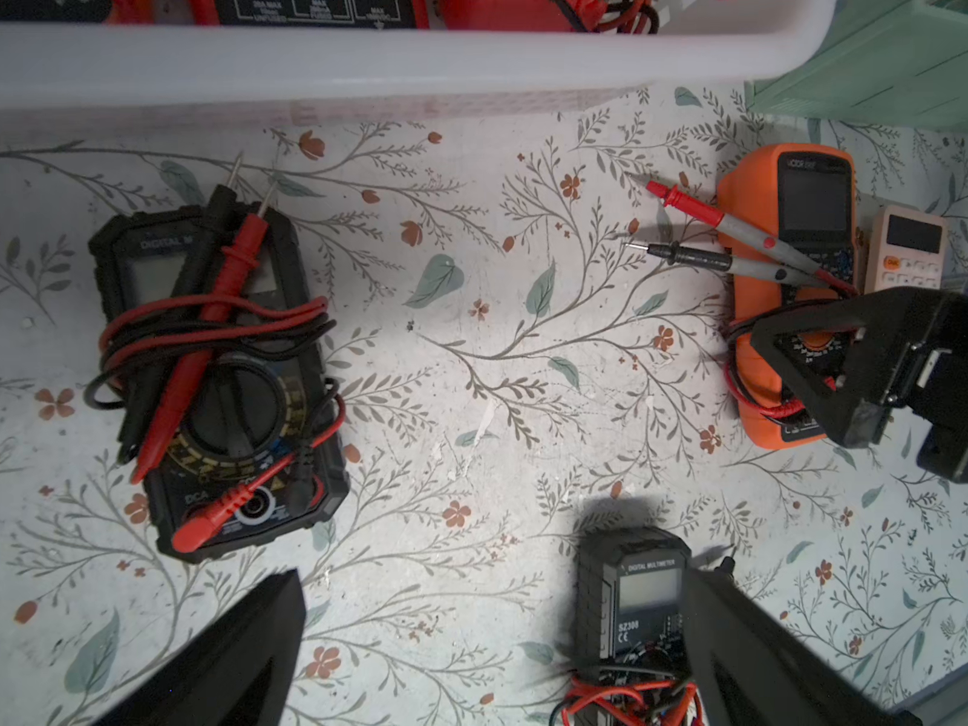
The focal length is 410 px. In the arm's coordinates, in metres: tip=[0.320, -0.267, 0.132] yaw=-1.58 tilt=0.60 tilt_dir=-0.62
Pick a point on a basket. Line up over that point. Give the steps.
Basket: at (347, 63)
Spot straight below the gripper: (401, 472)
Error right in the image ≈ -0.031 m
Error up in the image ≈ 0.115 m
Image right, in the arm's axes = (cos(yaw), sin(yaw)) = (cos(-1.58), sin(-1.58)) = (-0.009, -1.000)
Image up, in the arm's axes = (-sin(yaw), cos(yaw)) = (1.000, -0.009)
Move = error right * image right + error up * image up = -0.031 * (-0.009, -1.000) + 0.115 * (1.000, -0.009) = (0.115, 0.030) m
Target = tip + move = (0.320, -0.267) + (0.115, 0.030) = (0.435, -0.237) m
Distance to move = sqrt(0.115^2 + 0.030^2) = 0.119 m
Lined up already (within 0.02 m)? 0.119 >= 0.02, so no
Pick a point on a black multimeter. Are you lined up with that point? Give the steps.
Black multimeter: at (214, 390)
Spot straight below the gripper: (401, 472)
Error right in the image ≈ -0.073 m
Error up in the image ≈ 0.042 m
Image right, in the arm's axes = (cos(yaw), sin(yaw)) = (cos(-1.58), sin(-1.58)) = (-0.009, -1.000)
Image up, in the arm's axes = (-sin(yaw), cos(yaw)) = (1.000, -0.009)
Move = error right * image right + error up * image up = -0.073 * (-0.009, -1.000) + 0.042 * (1.000, -0.009) = (0.043, 0.073) m
Target = tip + move = (0.320, -0.267) + (0.043, 0.073) = (0.363, -0.194) m
Distance to move = sqrt(0.043^2 + 0.073^2) = 0.085 m
Lined up (within 0.02 m)? 0.085 >= 0.02, so no
